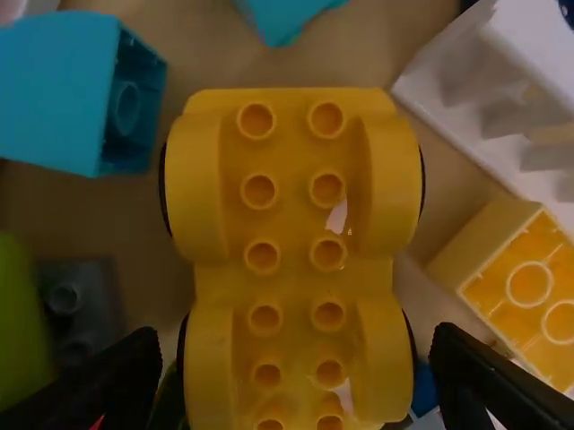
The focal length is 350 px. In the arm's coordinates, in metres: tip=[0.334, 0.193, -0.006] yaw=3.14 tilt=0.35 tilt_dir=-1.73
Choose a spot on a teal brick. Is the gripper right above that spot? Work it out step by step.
Teal brick: pixel (53, 95)
Where the gripper would land: (296, 345)
Offset right in the image ≈ -0.050 m
Offset up in the image ≈ 0.061 m
Image right, in the arm's axes = (cos(yaw), sin(yaw)) = (cos(3.14), sin(3.14)) = (-1.000, 0.002)
Image up, in the arm's axes = (-sin(yaw), cos(yaw)) = (-0.002, -1.000)
Move = offset right × image right + offset up × image up = -0.050 × (-1.000, 0.002) + 0.061 × (-0.002, -1.000) = (0.050, -0.061) m
Target = tip + move = (0.334, 0.193) + (0.050, -0.061) = (0.384, 0.132) m
Distance to move = √(0.050² + (-0.061)²) = 0.079 m
Lined up (within 0.02 m)? 0.079 ≥ 0.02, so no
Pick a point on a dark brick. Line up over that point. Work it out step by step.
Dark brick: pixel (81, 309)
Where the gripper would land: (296, 345)
Offset right in the image ≈ -0.062 m
Offset up in the image ≈ 0.008 m
Image right, in the arm's axes = (cos(yaw), sin(yaw)) = (cos(3.14), sin(3.14)) = (-1.000, 0.002)
Image up, in the arm's axes = (-sin(yaw), cos(yaw)) = (-0.002, -1.000)
Move = offset right × image right + offset up × image up = -0.062 × (-1.000, 0.002) + 0.008 × (-0.002, -1.000) = (0.062, -0.008) m
Target = tip + move = (0.334, 0.193) + (0.062, -0.008) = (0.396, 0.185) m
Distance to move = √(0.062² + (-0.008)²) = 0.063 m
Already lined up (within 0.02 m)? 0.063 ≥ 0.02, so no
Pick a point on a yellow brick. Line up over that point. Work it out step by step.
Yellow brick: pixel (529, 281)
Where the gripper would land: (296, 345)
Offset right in the image ≈ 0.065 m
Offset up in the image ≈ 0.016 m
Image right, in the arm's axes = (cos(yaw), sin(yaw)) = (cos(3.14), sin(3.14)) = (-1.000, 0.002)
Image up, in the arm's axes = (-sin(yaw), cos(yaw)) = (-0.002, -1.000)
Move = offset right × image right + offset up × image up = 0.065 × (-1.000, 0.002) + 0.016 × (-0.002, -1.000) = (-0.065, -0.016) m
Target = tip + move = (0.334, 0.193) + (-0.065, -0.016) = (0.269, 0.177) m
Distance to move = √((-0.065)² + (-0.016)²) = 0.067 m
Already lined up (within 0.02 m)? 0.067 ≥ 0.02, so no
